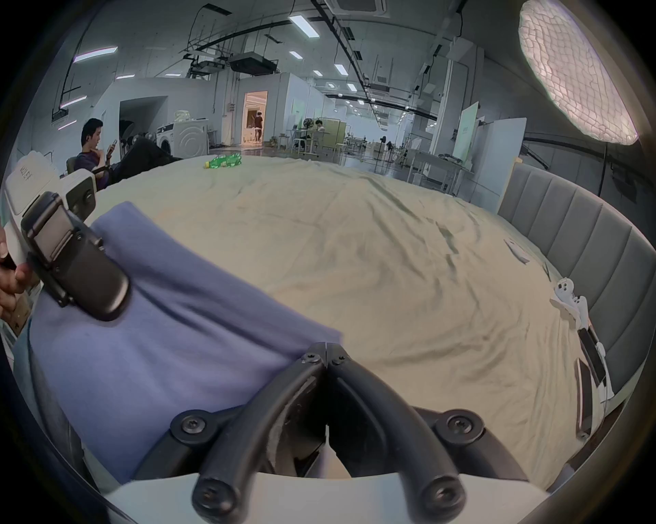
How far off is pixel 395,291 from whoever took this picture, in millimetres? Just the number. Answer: 217
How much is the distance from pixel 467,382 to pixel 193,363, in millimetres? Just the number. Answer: 238
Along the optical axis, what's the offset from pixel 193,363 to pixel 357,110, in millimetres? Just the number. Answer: 5434
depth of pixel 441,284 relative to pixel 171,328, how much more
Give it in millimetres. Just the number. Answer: 107
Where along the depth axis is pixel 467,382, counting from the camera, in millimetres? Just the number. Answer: 126
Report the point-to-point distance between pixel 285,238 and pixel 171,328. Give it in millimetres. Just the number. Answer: 186
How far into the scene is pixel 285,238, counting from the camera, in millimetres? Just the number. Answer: 270
